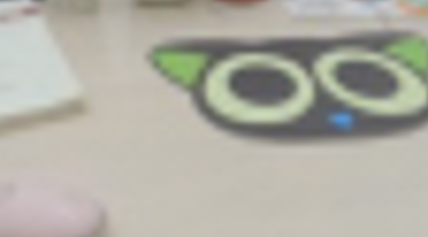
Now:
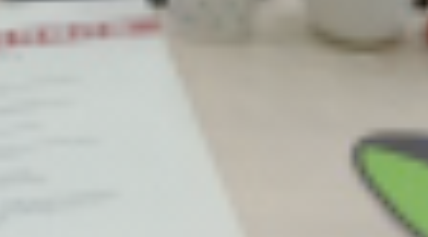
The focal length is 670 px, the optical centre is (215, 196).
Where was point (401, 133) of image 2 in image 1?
[177, 41]
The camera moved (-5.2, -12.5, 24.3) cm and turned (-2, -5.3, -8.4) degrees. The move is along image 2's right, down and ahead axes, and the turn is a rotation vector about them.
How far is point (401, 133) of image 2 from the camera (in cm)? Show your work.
In image 1: (177, 41)
Lens distortion: too large to triangulate
Depth ≈ 34.2 cm
